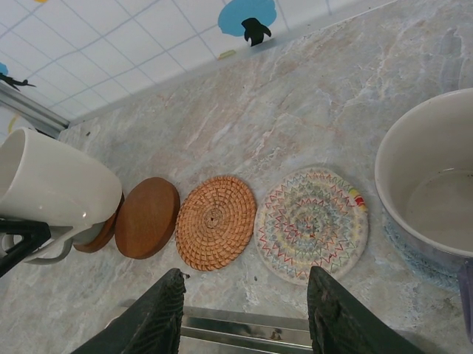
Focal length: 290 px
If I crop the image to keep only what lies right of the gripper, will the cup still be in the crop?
no

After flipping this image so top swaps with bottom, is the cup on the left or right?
left

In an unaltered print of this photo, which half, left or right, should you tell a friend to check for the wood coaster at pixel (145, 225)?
left

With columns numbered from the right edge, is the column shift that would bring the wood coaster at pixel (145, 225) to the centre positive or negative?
negative

